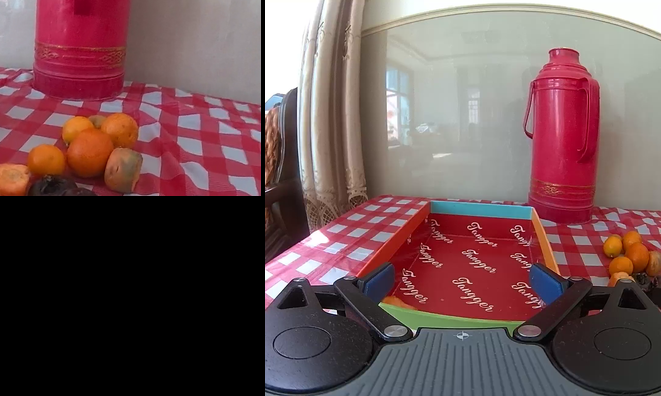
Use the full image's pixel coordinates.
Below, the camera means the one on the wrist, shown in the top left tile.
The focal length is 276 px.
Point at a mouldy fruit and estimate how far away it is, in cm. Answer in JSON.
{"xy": [123, 170], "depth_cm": 21.4}
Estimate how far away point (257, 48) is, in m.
0.443
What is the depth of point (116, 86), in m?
0.420
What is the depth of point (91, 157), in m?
0.222
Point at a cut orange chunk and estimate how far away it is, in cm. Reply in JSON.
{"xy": [9, 182], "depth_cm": 18.8}
